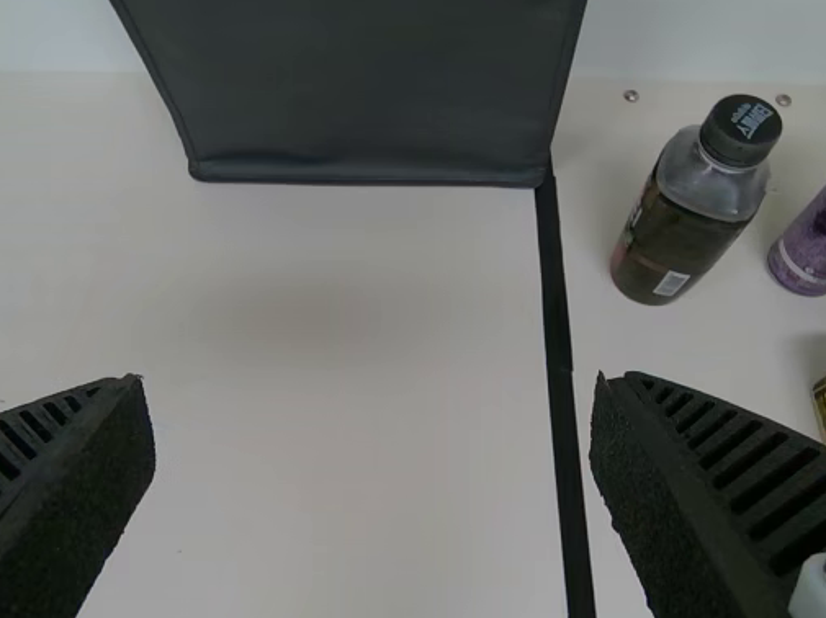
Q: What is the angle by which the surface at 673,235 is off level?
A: 89 degrees
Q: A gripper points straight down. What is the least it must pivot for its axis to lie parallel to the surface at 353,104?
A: 1 degree
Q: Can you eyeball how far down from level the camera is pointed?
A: 61 degrees
